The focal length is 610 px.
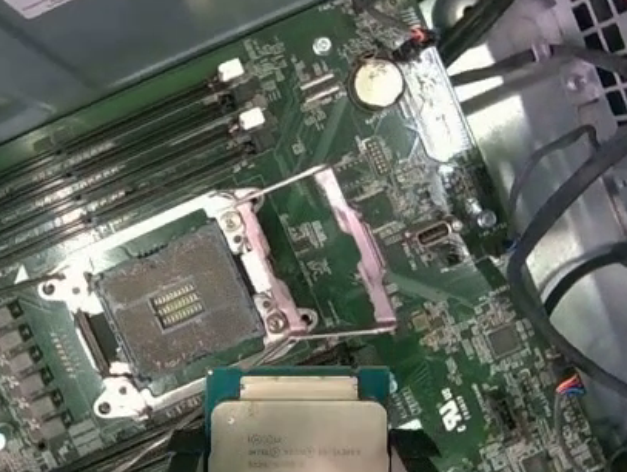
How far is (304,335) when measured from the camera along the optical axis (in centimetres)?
26.0

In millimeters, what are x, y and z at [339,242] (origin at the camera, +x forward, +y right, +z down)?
(264, 11, 3)

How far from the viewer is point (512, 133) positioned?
282 millimetres

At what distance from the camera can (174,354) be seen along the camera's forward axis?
256mm

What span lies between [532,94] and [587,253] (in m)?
0.077

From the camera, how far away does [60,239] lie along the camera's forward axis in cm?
25.0

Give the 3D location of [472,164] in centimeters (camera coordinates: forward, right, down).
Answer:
(26.8, 6.8, -3.1)

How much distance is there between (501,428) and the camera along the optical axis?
0.910ft

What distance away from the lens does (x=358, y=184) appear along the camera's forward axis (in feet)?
0.862

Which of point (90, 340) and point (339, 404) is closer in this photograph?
point (339, 404)

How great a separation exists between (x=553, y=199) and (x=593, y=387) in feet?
0.405

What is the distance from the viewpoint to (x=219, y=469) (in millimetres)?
141

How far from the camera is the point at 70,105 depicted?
24.2cm

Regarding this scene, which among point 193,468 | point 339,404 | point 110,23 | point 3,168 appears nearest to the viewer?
point 193,468

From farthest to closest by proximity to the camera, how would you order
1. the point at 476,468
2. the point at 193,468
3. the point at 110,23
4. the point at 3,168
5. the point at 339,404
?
the point at 476,468, the point at 3,168, the point at 110,23, the point at 339,404, the point at 193,468

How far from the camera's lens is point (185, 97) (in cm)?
24.8

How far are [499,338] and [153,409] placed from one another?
0.154m

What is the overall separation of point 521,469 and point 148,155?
21.4cm

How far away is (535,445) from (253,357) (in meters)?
0.132

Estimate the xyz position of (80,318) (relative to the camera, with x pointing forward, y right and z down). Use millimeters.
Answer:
(251, -98, 35)

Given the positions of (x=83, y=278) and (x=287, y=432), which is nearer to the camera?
(x=287, y=432)

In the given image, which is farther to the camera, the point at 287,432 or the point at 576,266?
the point at 576,266

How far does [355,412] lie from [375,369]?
0.049 feet
